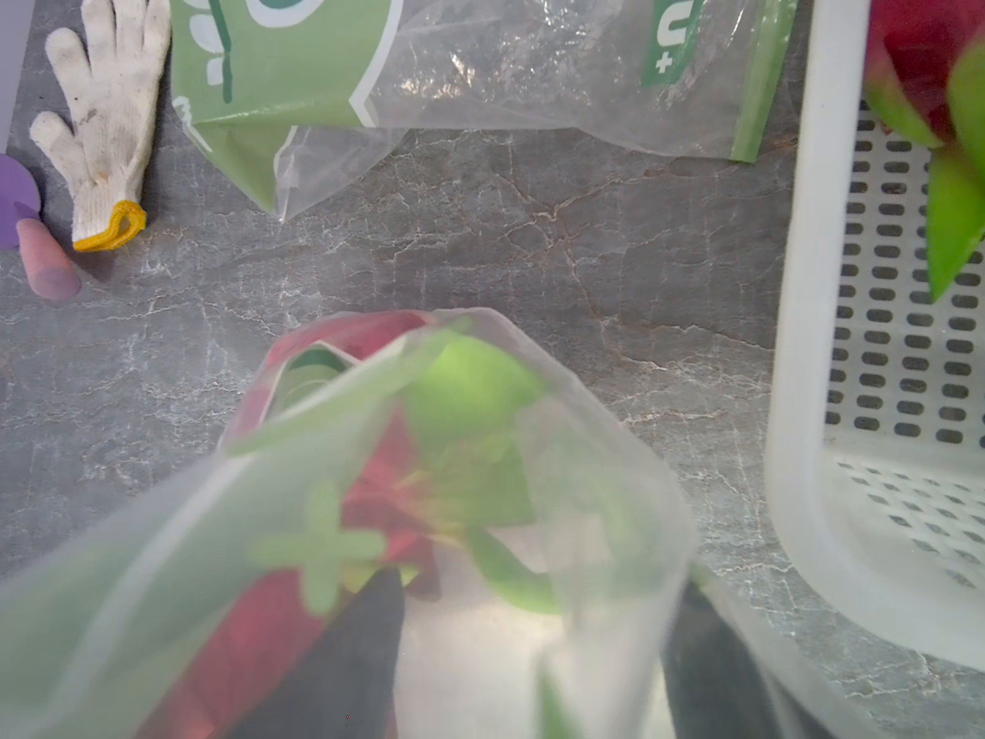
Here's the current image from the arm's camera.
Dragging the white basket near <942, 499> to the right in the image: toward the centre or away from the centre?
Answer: Away from the centre
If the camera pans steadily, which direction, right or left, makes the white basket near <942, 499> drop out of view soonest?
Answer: Left
